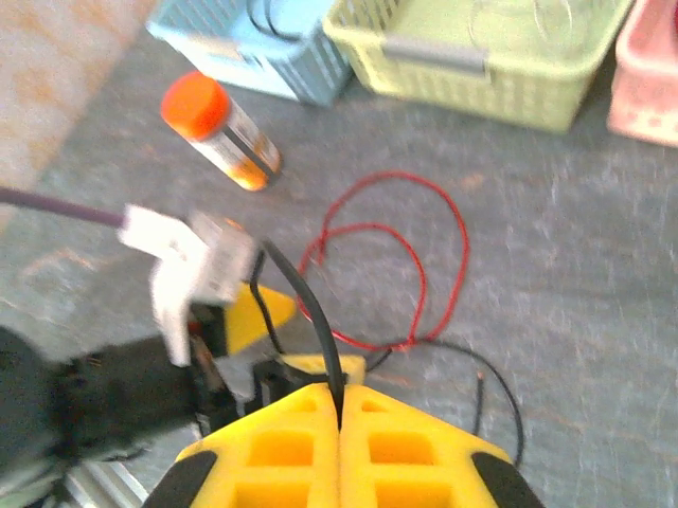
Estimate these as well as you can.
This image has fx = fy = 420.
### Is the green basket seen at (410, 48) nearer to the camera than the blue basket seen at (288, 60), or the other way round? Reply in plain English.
Measured from the camera, the closer of the blue basket seen at (288, 60) and the green basket seen at (410, 48) is the green basket.

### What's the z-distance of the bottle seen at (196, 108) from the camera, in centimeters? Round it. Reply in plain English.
Measured from the camera, the bottle seen at (196, 108) is 32 cm away.

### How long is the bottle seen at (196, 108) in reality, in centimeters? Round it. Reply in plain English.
The real-world length of the bottle seen at (196, 108) comes to approximately 12 cm.

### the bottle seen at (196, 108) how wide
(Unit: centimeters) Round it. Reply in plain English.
The real-world width of the bottle seen at (196, 108) is close to 5 cm.

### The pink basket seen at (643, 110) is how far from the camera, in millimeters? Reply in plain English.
The distance from the camera to the pink basket seen at (643, 110) is 272 mm.

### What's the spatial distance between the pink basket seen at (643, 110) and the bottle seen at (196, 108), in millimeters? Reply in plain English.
The straight-line distance between the pink basket seen at (643, 110) and the bottle seen at (196, 108) is 317 mm.

